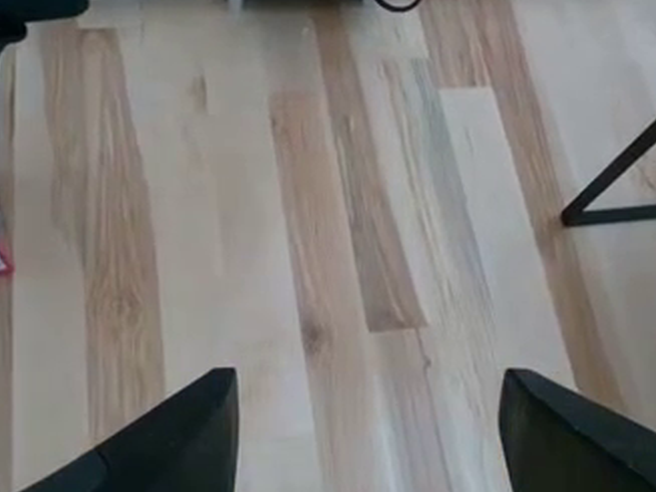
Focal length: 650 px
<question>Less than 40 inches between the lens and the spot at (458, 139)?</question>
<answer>Yes</answer>
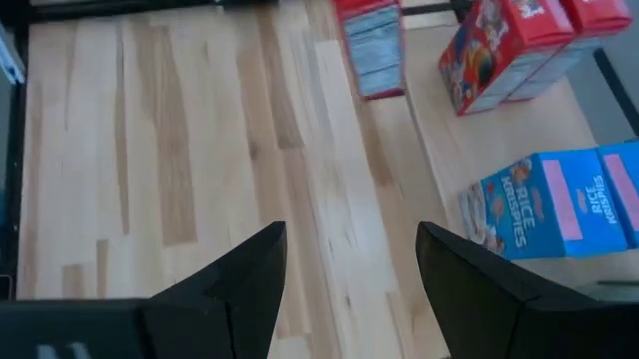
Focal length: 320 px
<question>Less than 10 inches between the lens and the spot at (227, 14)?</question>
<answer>No</answer>
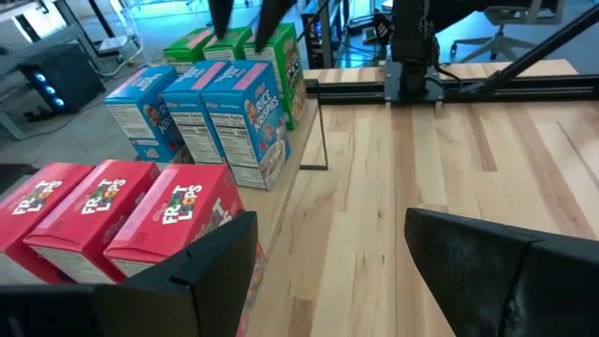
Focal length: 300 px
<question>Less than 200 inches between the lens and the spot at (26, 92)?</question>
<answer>Yes</answer>
